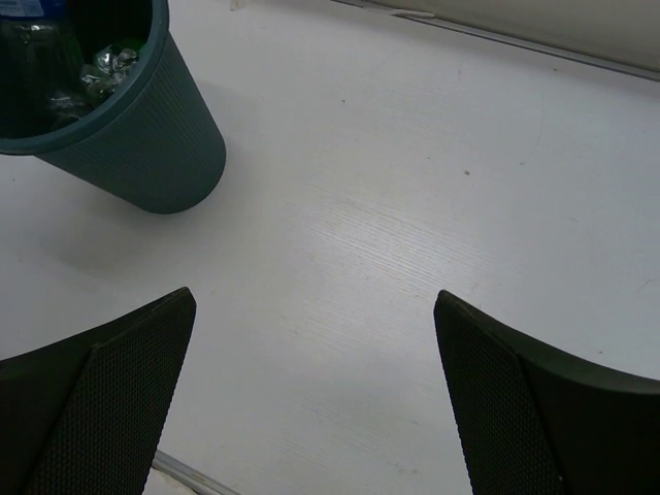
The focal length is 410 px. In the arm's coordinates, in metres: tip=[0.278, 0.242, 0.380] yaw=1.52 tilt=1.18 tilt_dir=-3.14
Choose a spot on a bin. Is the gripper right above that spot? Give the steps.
Bin: at (150, 146)
Going straight down, the gripper lands at: (363, 351)
Offset right in the picture ≈ -0.208 m
Offset up in the picture ≈ 0.195 m
Picture right, in the arm's axes = (cos(yaw), sin(yaw)) = (cos(1.52), sin(1.52)) = (0.051, 0.999)
Picture up, in the arm's axes = (-sin(yaw), cos(yaw)) = (-0.999, 0.051)
Move = offset right × picture right + offset up × picture up = -0.208 × (0.051, 0.999) + 0.195 × (-0.999, 0.051) = (-0.205, -0.198) m
New position = tip + move = (0.278, 0.242) + (-0.205, -0.198) = (0.073, 0.044) m
Distance to move = √((-0.205)² + (-0.198)²) = 0.285 m
Lined up (within 0.02 m)? 0.285 ≥ 0.02, so no
